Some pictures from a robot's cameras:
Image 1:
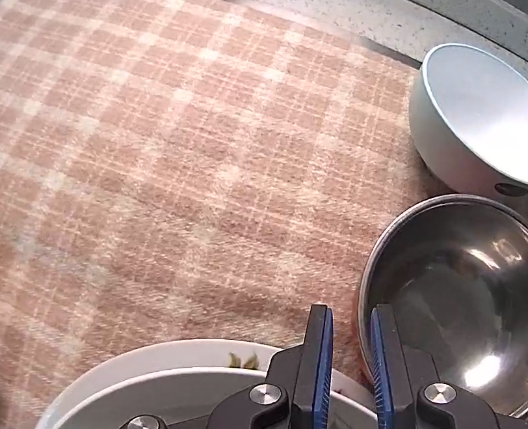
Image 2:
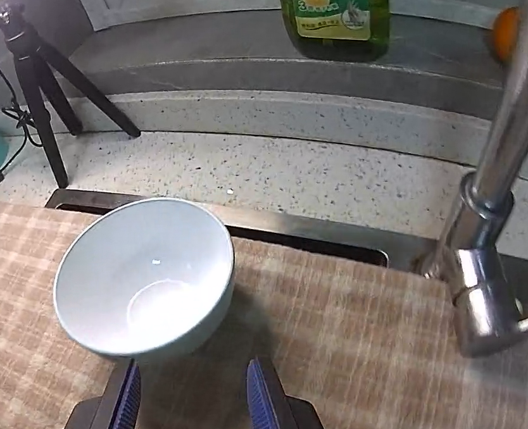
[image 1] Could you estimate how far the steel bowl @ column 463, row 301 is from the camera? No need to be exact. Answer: 18 cm
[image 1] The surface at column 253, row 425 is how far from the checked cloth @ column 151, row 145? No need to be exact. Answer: 18 cm
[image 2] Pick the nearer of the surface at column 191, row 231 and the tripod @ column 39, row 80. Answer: the surface at column 191, row 231
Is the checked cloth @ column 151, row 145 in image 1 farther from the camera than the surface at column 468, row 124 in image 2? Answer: no
